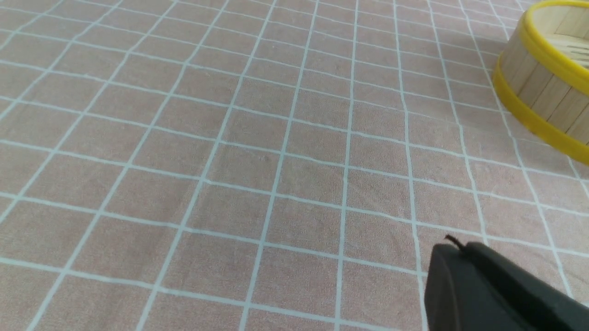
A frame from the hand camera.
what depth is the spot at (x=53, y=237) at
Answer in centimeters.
22.0 cm
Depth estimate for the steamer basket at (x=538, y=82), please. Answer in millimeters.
361 mm
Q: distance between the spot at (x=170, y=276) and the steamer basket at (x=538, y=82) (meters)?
0.337 m
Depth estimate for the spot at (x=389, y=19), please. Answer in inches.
20.4 in
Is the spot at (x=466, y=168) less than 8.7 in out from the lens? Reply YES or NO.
NO
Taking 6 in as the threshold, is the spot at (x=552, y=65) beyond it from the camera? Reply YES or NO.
YES
